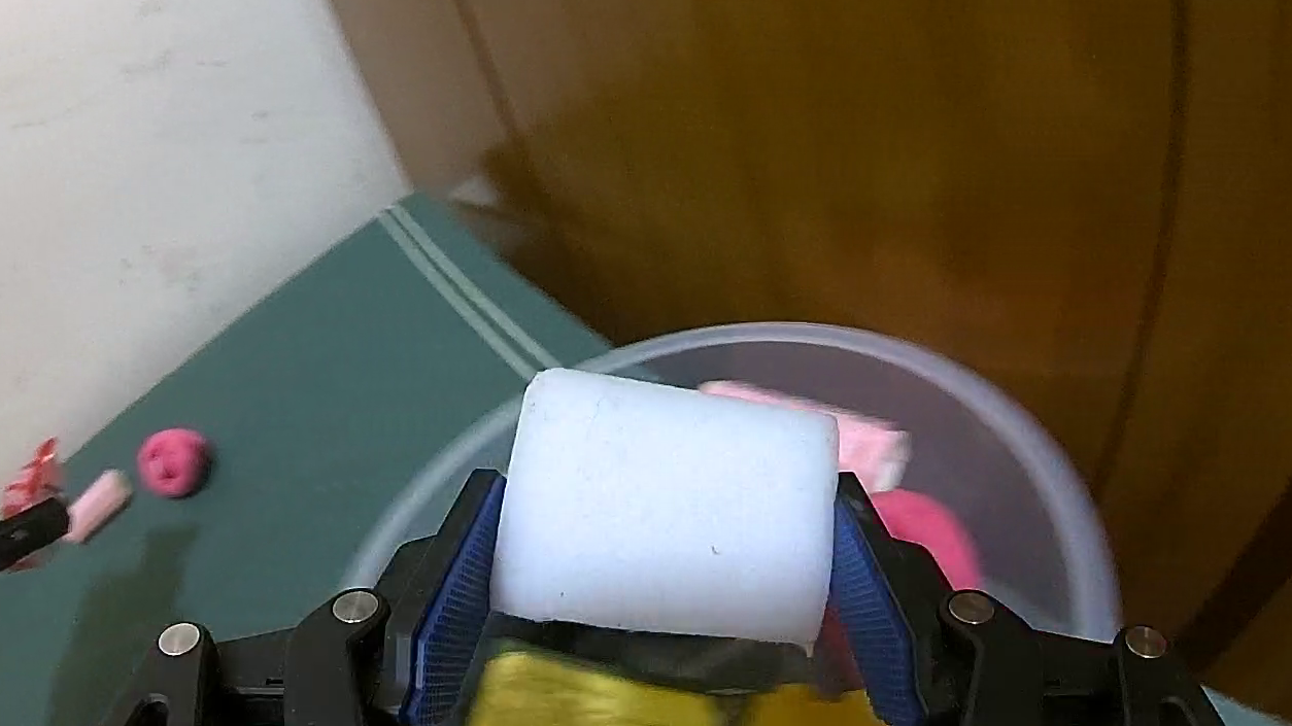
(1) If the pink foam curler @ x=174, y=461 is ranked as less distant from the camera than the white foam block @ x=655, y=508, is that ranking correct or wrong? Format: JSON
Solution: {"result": "wrong"}
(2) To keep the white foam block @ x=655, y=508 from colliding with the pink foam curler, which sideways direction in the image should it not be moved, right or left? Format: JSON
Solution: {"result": "left"}
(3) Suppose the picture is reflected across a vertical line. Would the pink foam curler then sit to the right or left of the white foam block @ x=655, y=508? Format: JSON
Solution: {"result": "right"}
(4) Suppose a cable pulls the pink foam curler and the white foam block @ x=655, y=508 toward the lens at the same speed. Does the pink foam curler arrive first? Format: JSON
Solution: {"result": "no"}
